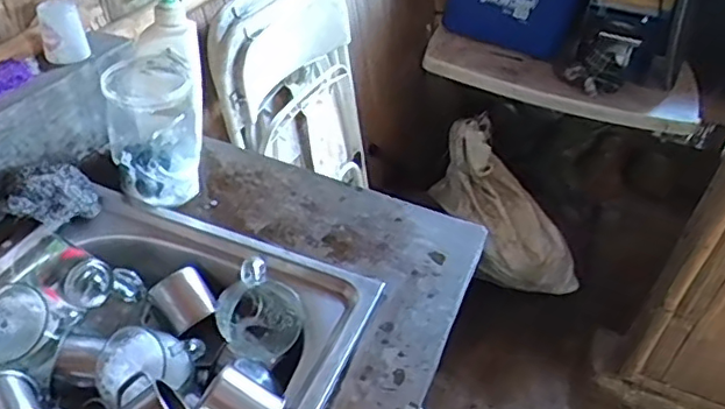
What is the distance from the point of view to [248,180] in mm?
859

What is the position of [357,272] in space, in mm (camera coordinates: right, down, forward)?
(-5, 76, 736)

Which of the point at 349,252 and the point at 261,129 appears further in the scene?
the point at 261,129

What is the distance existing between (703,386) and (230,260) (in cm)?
136.9

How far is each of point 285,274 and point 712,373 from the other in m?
1.316

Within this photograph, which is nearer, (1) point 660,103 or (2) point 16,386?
(2) point 16,386

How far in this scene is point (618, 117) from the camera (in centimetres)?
172.3

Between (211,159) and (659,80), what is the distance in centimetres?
146.3

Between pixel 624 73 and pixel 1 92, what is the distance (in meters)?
1.571

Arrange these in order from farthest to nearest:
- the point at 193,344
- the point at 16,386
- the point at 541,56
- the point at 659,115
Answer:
1. the point at 541,56
2. the point at 659,115
3. the point at 193,344
4. the point at 16,386

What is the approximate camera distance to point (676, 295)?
150.8 cm

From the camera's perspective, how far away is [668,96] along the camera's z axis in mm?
1776

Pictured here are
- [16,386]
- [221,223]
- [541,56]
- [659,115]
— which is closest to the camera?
[16,386]

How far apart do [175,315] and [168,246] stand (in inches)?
3.38

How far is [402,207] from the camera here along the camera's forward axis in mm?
847

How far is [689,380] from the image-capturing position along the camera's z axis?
63.69 inches

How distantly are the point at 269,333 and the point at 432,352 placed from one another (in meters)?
0.180

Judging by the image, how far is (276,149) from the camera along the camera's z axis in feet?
3.925

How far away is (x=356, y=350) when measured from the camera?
0.654 m

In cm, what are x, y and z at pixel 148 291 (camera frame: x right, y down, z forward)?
(-23.7, 9.7, 72.4)

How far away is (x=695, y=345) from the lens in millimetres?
1563

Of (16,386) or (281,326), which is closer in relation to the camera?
(16,386)

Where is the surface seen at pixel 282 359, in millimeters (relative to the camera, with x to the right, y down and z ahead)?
(-86, 165, 697)
